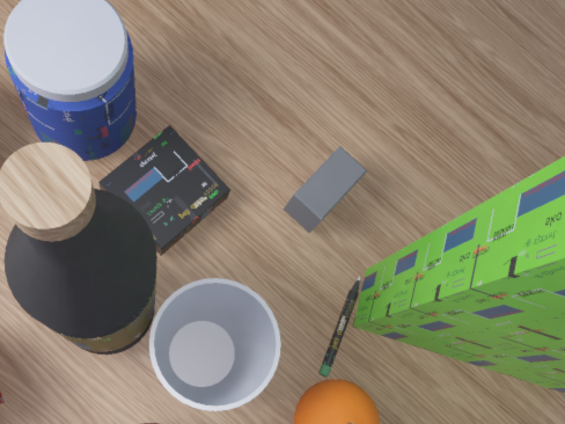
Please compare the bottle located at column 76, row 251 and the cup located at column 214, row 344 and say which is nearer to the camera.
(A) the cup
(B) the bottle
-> B
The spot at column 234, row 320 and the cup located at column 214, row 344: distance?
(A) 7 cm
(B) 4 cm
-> B
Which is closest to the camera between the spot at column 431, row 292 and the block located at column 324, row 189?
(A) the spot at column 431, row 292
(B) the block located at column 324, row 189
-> A
